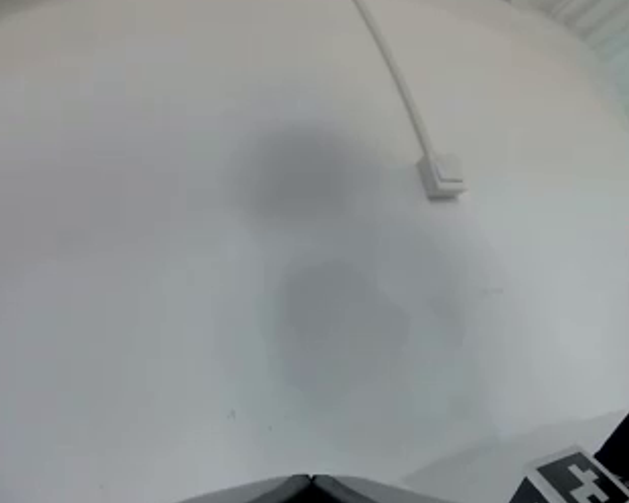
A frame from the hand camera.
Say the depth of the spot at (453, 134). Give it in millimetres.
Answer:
736 millimetres.
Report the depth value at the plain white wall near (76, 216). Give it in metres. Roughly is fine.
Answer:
0.45 metres.
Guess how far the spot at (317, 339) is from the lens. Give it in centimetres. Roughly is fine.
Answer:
50 centimetres.
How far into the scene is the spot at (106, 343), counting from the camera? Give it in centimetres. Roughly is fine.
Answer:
41 centimetres.
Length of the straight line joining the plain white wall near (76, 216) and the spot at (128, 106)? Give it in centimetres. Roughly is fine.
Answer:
24 centimetres.
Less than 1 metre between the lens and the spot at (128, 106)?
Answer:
Yep.
